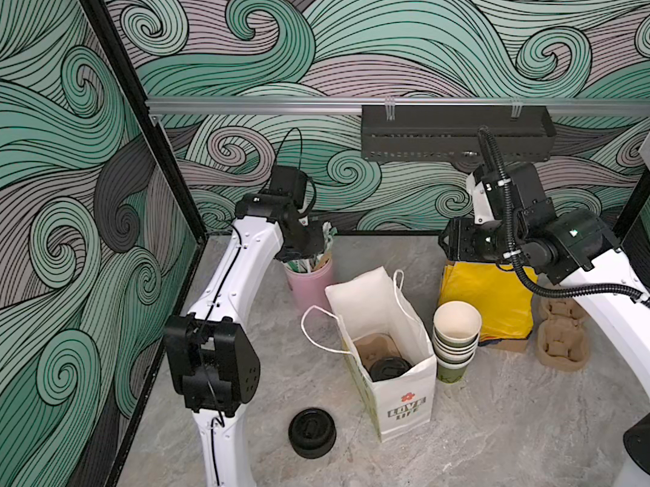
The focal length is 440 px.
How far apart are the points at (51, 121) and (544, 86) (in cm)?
93.7
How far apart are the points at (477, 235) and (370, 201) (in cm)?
59.8
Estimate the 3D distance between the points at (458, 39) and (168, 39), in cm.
57.7
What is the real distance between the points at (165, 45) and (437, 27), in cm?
54.5
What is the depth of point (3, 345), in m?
0.646
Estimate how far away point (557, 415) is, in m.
0.902
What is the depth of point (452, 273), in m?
1.084
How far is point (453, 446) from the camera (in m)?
0.861
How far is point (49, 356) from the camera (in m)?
0.734
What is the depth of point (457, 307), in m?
0.842
